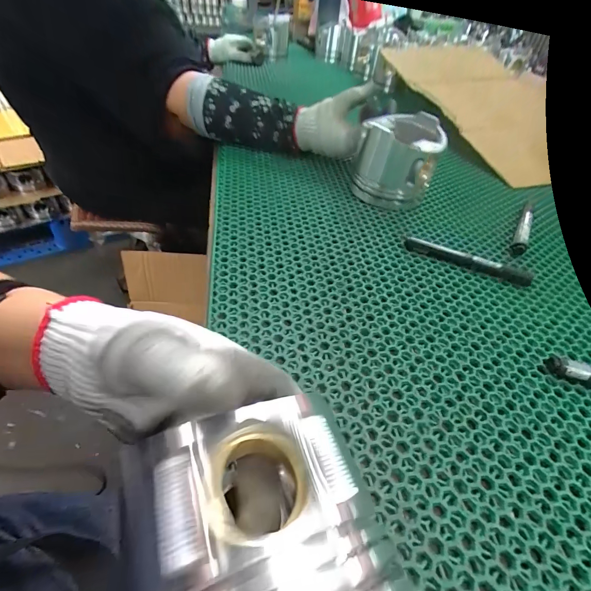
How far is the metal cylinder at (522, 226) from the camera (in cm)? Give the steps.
Edges: (530, 204), (514, 256)
Physical span ≈ 7.4 cm
Span in pixels = √((530 - 514)² + (256 - 204)²) = 54 px
Focal length ≈ 330 px
Depth = focal length × physical span / span in pixels = 330 × 7.4 / 54 = 45.2 cm
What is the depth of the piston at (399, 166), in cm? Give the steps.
Edges: (399, 113), (399, 209)
Physical span ≈ 14.0 cm
Span in pixels = 209 - 113 = 96 px
Depth = focal length × physical span / span in pixels = 330 × 14.0 / 96 = 48.1 cm
